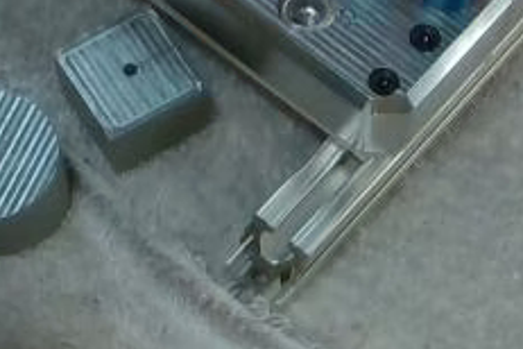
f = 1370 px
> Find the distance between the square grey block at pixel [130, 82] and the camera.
~0.479 metres.
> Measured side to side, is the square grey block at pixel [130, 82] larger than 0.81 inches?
Yes.
